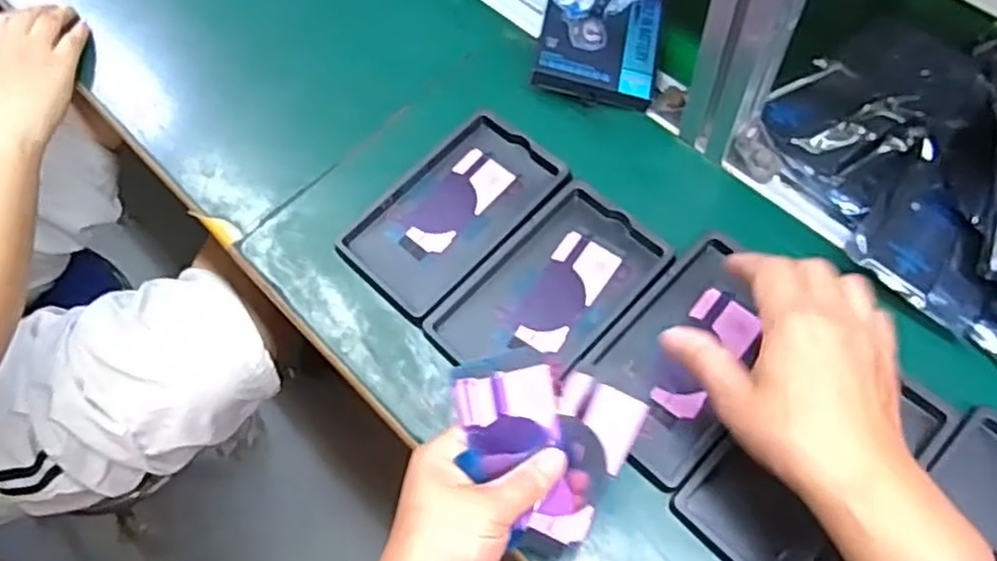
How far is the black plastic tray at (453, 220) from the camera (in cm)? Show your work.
Edges: (374, 287), (528, 138)
Actual size: about 15.5 cm
Size in pixels = sqrt((528 - 374)^2 + (287 - 138)^2) = 214 px
Focal length: about 730 px
Distance from the camera = focal length * actual size / size in pixels = 730 * 15.5 / 214 = 52.9 cm
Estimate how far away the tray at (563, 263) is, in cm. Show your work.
Edges: (452, 363), (616, 207)
Actual size: about 15.4 cm
Size in pixels = sqrt((616 - 452)^2 + (363 - 207)^2) = 226 px
Distance from the camera = focal length * actual size / size in pixels = 730 * 15.4 / 226 = 49.7 cm
